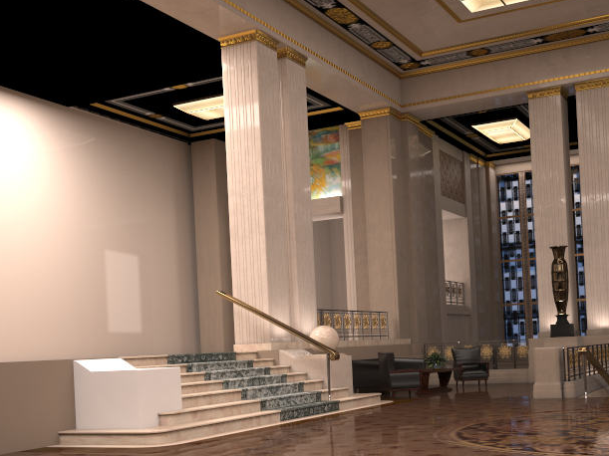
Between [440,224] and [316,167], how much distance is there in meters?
3.58

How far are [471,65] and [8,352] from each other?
1162 cm

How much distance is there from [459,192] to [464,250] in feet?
5.32

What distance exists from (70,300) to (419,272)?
7907 millimetres

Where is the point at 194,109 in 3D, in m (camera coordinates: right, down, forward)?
(-2.39, -2.57, 19.88)

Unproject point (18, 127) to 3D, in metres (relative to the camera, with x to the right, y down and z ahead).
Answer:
(-5.66, -1.94, 18.03)

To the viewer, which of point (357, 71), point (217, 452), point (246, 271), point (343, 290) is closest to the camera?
point (217, 452)

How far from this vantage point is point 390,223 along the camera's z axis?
20.0m

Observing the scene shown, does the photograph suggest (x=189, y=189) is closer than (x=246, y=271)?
No

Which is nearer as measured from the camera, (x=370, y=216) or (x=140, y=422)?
(x=140, y=422)

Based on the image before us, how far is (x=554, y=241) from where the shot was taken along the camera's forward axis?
1893cm

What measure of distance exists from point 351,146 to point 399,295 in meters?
3.96

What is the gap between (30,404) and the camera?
959 cm

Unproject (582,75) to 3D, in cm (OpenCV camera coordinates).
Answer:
(587, -320, 1888)

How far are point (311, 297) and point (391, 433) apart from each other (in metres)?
6.96

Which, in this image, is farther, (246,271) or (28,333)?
(28,333)

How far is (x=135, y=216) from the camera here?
20.9 meters

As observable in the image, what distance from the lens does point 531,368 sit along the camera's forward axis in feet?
60.9

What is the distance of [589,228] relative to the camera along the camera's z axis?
61.1ft

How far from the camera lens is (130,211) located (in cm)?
2073

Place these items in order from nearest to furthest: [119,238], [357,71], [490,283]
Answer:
[357,71] < [119,238] < [490,283]

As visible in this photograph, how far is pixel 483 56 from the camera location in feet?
65.2

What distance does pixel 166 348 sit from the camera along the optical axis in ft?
69.8
